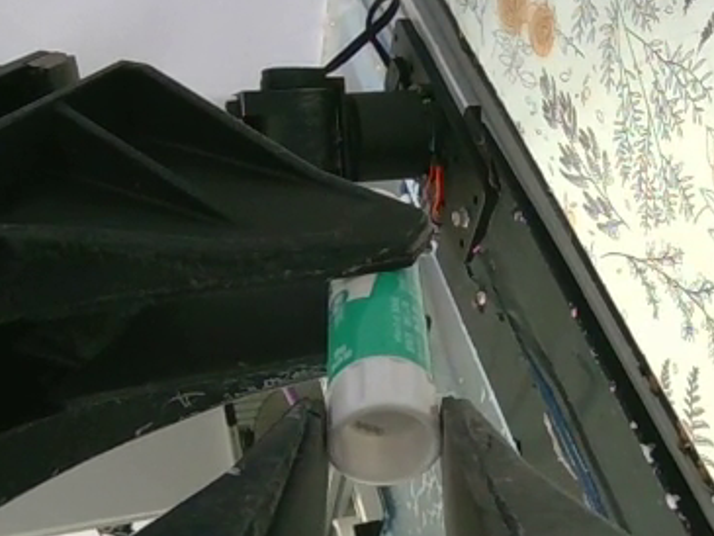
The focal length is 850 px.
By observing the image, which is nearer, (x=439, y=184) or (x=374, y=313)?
(x=374, y=313)

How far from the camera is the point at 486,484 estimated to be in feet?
0.319

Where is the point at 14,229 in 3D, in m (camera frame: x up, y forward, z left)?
(0.006, 0.146, 0.058)

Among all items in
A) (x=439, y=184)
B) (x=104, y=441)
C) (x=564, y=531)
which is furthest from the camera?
(x=439, y=184)

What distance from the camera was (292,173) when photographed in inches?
7.11

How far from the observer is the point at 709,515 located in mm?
363

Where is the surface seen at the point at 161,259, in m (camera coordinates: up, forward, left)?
(0.001, 0.154, 0.035)

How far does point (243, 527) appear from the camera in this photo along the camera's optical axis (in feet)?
0.279

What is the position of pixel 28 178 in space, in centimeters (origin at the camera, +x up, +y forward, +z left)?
(1.7, 17.1, 6.5)

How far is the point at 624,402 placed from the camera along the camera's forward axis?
414 millimetres

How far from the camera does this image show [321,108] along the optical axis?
21.35 inches

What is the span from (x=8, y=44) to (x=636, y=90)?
638 millimetres

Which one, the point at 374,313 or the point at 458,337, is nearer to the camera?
the point at 374,313

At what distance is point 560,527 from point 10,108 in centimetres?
15.1

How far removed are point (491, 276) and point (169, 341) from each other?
1.255 ft

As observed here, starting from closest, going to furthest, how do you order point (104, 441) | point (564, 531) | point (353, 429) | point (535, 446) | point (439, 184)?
point (564, 531) < point (353, 429) < point (104, 441) < point (535, 446) < point (439, 184)

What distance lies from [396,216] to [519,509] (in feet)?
0.294

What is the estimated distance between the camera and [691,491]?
372 mm

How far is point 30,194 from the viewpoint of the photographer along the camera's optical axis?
0.171 metres

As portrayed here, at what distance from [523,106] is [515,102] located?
12 millimetres

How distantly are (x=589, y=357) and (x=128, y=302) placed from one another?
327 millimetres

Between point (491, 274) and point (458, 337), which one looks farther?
point (458, 337)

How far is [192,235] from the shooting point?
0.517ft
